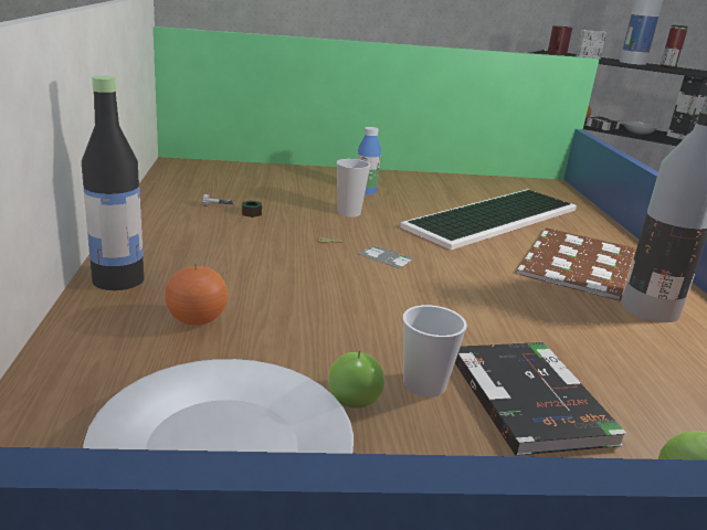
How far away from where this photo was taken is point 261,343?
2.791 feet

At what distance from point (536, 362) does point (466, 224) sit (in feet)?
1.639

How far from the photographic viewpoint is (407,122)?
5.279 ft

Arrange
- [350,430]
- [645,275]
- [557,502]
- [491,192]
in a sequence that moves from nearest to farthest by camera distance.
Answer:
1. [557,502]
2. [350,430]
3. [645,275]
4. [491,192]

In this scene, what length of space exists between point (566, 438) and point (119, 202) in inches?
25.54

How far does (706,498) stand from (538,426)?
19.14 inches

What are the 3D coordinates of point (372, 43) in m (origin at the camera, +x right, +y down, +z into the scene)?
(0.045, -0.520, 1.524)

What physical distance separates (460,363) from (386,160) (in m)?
0.905

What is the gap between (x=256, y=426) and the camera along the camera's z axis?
27.25 inches

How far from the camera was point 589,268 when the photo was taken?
1153 mm

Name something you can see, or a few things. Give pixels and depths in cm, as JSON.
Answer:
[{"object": "cup", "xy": [430, 350], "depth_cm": 74.0}, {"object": "keyboard", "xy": [486, 219], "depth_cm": 132.8}, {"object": "book", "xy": [536, 399], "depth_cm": 76.1}, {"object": "bottle", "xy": [112, 197], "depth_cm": 88.9}]

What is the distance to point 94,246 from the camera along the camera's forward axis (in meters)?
0.923

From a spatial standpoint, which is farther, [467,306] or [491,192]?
[491,192]

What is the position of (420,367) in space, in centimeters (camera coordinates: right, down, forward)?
(7.8, 11.9, 75.6)

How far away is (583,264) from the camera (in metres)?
1.169

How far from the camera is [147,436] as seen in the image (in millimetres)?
661

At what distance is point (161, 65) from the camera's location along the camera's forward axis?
1.504 m

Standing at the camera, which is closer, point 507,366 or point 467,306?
point 507,366
